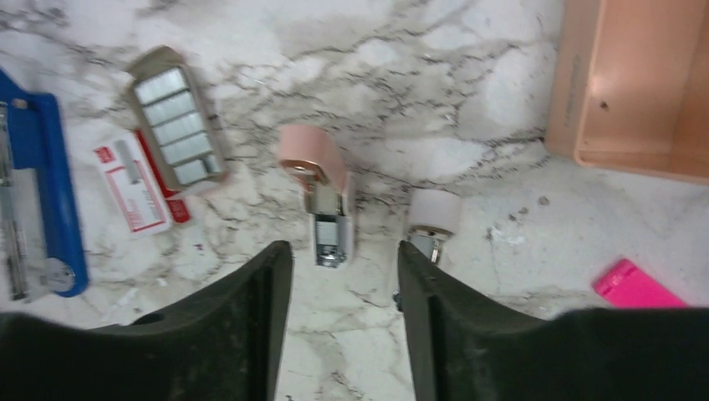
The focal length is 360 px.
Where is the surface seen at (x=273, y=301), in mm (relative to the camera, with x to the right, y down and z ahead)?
(-26, 31, 113)

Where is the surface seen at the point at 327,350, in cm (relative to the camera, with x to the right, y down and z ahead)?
(-2.1, 10.6, 25.9)

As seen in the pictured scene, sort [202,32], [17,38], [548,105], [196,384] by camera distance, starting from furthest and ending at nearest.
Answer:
[17,38] > [202,32] > [548,105] > [196,384]

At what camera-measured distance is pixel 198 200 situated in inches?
9.62

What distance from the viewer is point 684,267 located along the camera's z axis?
20.3cm

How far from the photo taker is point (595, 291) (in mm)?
211

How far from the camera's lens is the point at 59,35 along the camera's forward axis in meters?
0.229

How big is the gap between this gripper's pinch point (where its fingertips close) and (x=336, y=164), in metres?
0.049

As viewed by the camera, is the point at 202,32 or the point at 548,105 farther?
the point at 202,32

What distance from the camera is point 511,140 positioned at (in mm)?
200

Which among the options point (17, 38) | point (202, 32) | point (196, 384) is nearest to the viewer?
point (196, 384)

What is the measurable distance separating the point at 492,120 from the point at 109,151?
0.234 meters

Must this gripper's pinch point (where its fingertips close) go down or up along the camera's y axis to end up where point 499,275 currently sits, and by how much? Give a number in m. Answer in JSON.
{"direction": "down", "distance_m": 0.026}

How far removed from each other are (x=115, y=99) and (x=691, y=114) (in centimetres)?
32.7

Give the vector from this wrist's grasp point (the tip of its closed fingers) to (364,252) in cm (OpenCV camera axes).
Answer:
(1.1, 1.3, 8.4)

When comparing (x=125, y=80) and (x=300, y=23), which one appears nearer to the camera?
(x=300, y=23)

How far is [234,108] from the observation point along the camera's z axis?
22.2 cm

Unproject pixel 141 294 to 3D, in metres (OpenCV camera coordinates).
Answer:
(-0.164, 0.070, 0.275)

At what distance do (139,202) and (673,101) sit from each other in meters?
0.309

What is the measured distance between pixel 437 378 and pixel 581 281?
0.184m

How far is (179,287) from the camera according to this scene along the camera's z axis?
0.267m

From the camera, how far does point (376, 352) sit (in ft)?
0.830

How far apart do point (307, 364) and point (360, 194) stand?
13.7cm

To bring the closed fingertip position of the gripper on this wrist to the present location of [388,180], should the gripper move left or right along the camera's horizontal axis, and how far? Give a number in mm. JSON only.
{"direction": "right", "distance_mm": 24}

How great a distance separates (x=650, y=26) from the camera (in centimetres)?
17.4

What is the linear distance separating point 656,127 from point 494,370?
20.0cm
